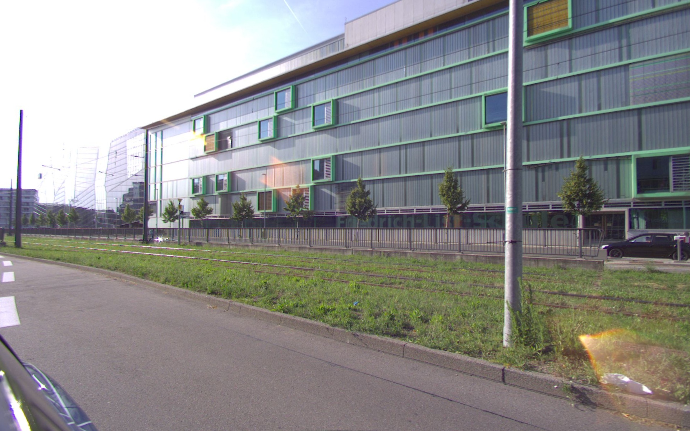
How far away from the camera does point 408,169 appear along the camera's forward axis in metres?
40.4

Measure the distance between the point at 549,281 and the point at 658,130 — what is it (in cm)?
2798

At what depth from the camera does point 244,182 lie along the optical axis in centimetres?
5831

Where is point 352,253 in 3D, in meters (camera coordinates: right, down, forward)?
(0.62, 1.85, 17.46)

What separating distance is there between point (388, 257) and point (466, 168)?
24477 millimetres

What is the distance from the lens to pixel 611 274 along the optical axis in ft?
34.3

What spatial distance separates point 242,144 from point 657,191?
170 ft

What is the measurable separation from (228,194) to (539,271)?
55.6m

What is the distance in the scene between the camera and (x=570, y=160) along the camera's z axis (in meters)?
30.9

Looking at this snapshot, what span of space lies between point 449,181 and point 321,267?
23.6 metres

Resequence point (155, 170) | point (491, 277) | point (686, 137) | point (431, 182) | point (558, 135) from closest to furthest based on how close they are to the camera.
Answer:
1. point (491, 277)
2. point (686, 137)
3. point (558, 135)
4. point (431, 182)
5. point (155, 170)

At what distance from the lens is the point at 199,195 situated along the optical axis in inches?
2227

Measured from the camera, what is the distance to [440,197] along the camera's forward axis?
38047 millimetres

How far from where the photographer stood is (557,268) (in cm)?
1184

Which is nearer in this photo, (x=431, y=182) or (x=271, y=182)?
(x=431, y=182)

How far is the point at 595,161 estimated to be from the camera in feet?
98.0

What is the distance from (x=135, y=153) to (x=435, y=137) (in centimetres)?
2880

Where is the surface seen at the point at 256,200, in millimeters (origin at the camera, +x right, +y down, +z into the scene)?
(-13147, -2065, 56397)

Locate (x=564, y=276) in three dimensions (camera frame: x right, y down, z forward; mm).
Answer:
(6298, 1678, 10029)

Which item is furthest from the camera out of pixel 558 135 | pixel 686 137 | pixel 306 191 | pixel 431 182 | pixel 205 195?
pixel 205 195

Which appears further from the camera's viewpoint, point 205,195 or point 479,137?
point 205,195

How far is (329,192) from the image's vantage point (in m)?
47.3

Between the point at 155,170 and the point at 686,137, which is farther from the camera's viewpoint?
the point at 155,170
